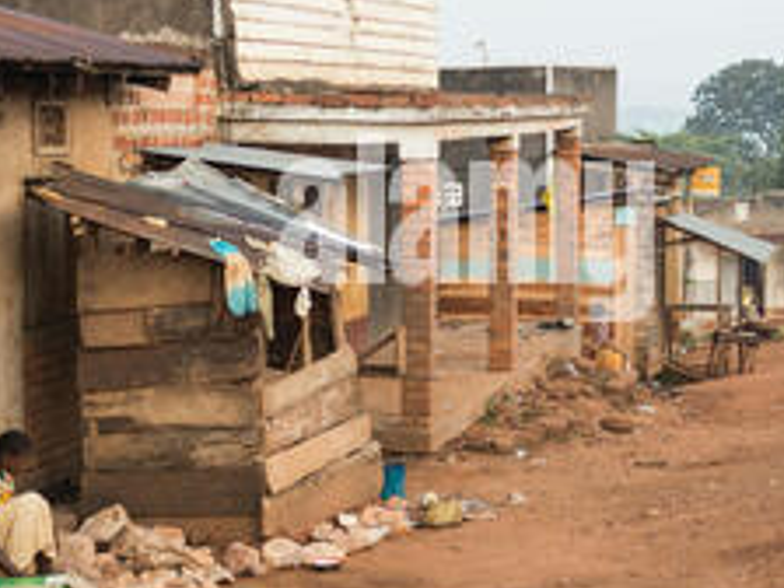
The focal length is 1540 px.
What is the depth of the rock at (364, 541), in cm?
1087.5
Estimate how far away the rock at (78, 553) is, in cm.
922.7
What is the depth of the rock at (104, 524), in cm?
974.2
